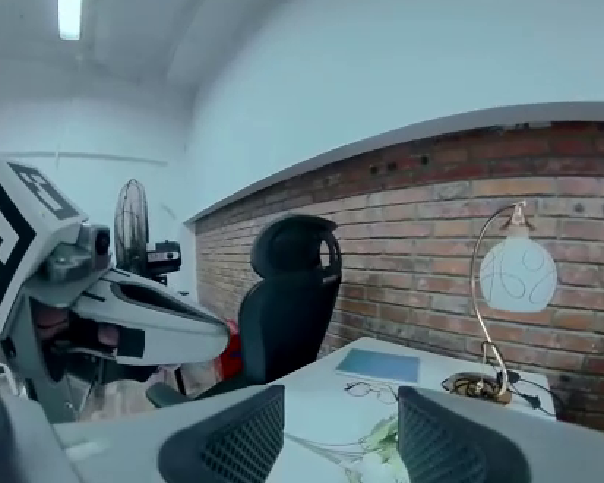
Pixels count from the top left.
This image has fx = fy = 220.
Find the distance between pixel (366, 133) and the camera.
27.0 inches or so.

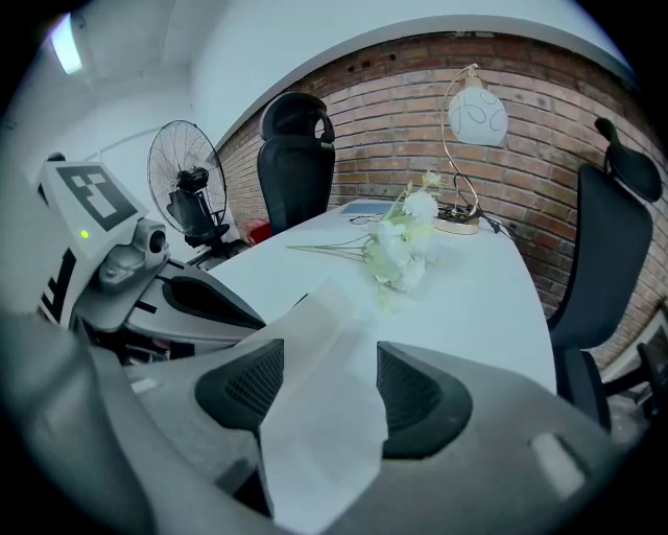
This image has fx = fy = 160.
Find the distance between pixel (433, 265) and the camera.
9.7 inches or so.

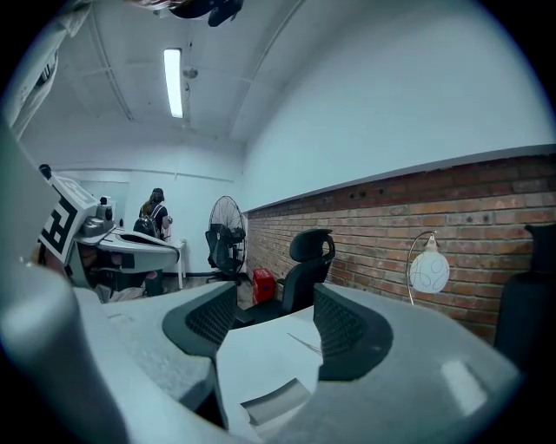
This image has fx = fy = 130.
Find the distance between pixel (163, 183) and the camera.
83.1 inches or so.

